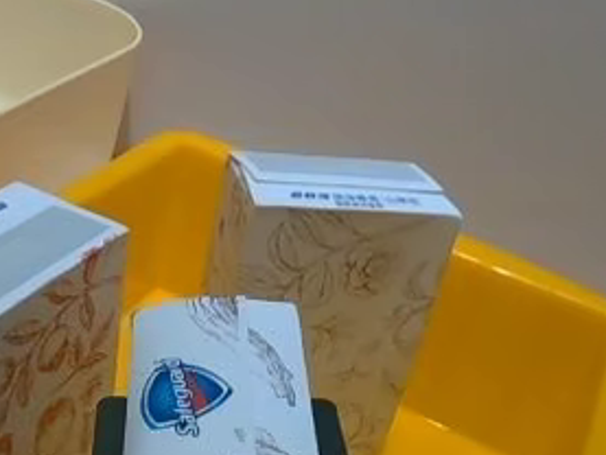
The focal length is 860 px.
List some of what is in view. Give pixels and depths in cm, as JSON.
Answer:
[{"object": "blue emblem", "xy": [180, 394], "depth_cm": 15.0}]

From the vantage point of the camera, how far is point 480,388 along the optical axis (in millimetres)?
307

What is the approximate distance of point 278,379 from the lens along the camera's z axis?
0.16 meters

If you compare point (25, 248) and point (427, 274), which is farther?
point (427, 274)

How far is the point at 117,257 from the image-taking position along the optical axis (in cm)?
19.4

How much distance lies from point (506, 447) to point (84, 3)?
0.28 m

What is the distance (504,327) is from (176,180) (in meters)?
0.13

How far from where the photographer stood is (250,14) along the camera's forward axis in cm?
39.4

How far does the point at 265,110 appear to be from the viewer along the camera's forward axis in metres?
0.41

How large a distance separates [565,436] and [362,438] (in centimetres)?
6.0

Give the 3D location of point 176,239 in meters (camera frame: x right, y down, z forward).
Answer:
(-0.049, 0.005, 0.329)

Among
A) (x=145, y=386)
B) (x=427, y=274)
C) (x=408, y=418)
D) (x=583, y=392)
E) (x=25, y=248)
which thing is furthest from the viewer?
(x=408, y=418)

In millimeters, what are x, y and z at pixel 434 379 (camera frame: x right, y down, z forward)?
(45, 54, 314)

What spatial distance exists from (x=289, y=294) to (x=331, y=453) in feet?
0.30

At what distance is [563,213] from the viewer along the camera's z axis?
0.38 meters

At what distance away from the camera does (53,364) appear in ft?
0.60

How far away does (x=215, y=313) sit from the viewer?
6.50 inches

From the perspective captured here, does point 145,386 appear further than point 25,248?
No
